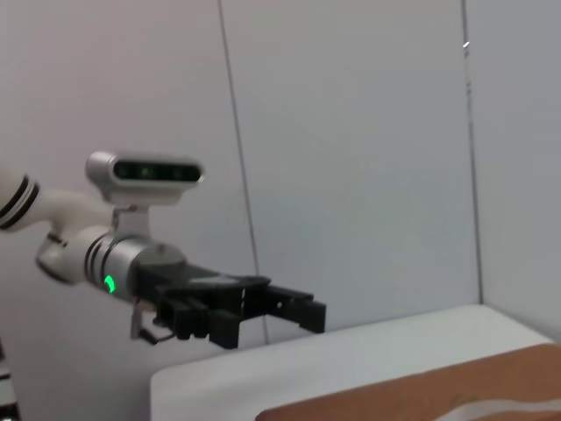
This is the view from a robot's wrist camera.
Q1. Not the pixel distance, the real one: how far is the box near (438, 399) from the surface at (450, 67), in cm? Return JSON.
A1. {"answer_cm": 61.7}

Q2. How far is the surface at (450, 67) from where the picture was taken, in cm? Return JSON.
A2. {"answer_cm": 102.0}

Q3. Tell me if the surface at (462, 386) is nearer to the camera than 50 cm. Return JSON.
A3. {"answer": false}

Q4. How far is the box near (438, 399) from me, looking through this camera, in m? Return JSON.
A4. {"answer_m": 0.720}

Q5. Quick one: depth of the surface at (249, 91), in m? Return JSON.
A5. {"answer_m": 0.957}

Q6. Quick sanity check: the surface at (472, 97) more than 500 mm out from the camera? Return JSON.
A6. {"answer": true}

